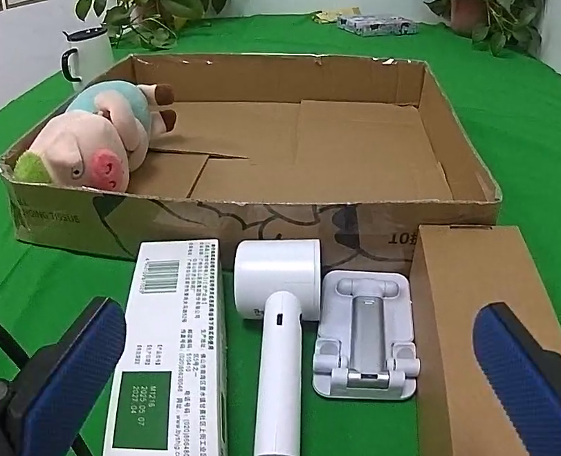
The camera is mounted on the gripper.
Please tell me the depth of the white handheld fan @ <280, 320> as seen from the camera. Answer in mm. Just the number. -> 256
Please tell me the depth of the grey-white folding phone stand @ <367, 341> as seen from the camera. Answer in mm. Just the number. -> 261
Please tell me the depth of the plush pig @ <94, 147> as seen from the camera. Answer in mm. Just the number. -> 350
Please tell me the depth of the spot at pixel <418, 367> as seen from the camera. Answer in mm. Just the number. -> 245
Please tell me the depth of the shallow open cardboard box @ <459, 142> as seen from the camera. Answer in mm. Just the number. -> 383
Please tell me the depth of the white-and-green carton @ <170, 362> as seen from the camera. Answer in mm. Just the number. -> 230
The small patterned packet @ <378, 23> — depth? Answer in mm. Just the number. -> 989
Find the distance between the spot at pixel <53, 249> and the camera. Answer in mm. Just the number. -> 361
